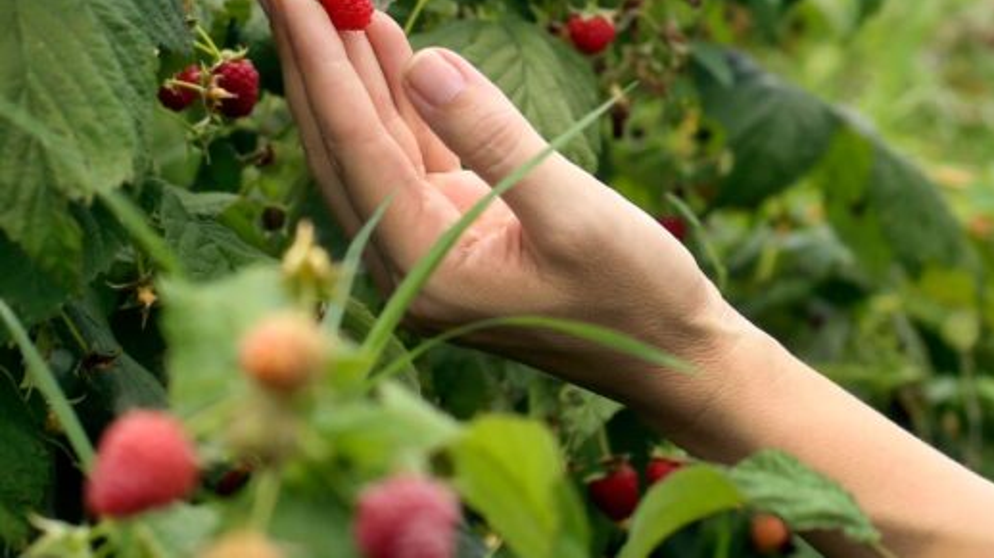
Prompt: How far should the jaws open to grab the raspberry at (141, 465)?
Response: 0.017 meters

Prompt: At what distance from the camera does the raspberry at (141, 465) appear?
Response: 0.531 meters

